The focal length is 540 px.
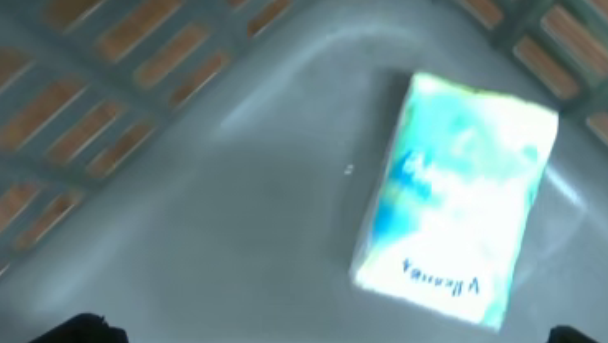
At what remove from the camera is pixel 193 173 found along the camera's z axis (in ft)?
0.690

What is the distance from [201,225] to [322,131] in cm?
5.9

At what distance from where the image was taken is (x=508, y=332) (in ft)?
0.659

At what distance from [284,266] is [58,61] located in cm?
11.2

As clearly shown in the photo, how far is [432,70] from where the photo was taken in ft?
0.674

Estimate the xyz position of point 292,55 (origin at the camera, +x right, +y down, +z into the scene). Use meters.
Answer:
(-0.004, -0.045, 0.207)

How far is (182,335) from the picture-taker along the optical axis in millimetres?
210

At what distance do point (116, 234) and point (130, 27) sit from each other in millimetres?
98

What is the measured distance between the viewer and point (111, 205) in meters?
0.207

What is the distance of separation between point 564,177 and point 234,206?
0.127 meters

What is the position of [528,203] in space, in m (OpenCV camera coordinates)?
(0.075, 0.011, 0.175)

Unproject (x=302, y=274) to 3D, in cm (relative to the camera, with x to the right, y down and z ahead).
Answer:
(0.0, 4.0, 20.7)

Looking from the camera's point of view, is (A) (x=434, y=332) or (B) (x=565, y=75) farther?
(A) (x=434, y=332)

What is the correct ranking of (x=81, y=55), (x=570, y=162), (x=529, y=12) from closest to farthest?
1. (x=81, y=55)
2. (x=529, y=12)
3. (x=570, y=162)

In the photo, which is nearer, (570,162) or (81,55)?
(81,55)

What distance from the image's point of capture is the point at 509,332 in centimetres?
20.1

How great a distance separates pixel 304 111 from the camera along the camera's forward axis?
8.22 inches

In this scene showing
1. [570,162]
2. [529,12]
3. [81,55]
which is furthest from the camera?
[570,162]

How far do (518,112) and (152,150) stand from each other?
131mm

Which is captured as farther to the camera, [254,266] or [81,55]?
[254,266]

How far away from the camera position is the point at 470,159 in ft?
0.574

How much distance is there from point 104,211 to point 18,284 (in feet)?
0.137

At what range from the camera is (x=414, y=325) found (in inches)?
8.03
